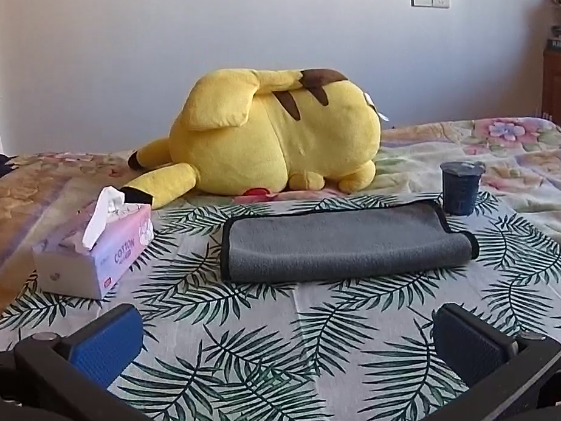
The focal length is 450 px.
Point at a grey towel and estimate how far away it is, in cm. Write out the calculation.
Location: (278, 255)
Edge pixels: (221, 255), (466, 232)
Apparent size = sqrt((466 - 221)**2 + (255 - 232)**2) = 246 px
Real size ~ 28.7 cm
Depth = focal length * real size / apparent size = 450 * 28.7 / 246 = 52.5 cm
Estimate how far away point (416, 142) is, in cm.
107.2
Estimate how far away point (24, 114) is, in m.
1.730
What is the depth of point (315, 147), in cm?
80.4
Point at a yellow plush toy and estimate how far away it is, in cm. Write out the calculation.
Location: (248, 129)
Edge pixels: (247, 69), (257, 188)
Apparent size = sqrt((257 - 247)**2 + (188 - 69)**2) = 119 px
Real size ~ 21.8 cm
Depth = focal length * real size / apparent size = 450 * 21.8 / 119 = 82.4 cm
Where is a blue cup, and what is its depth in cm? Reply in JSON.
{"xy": [461, 175], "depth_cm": 62.4}
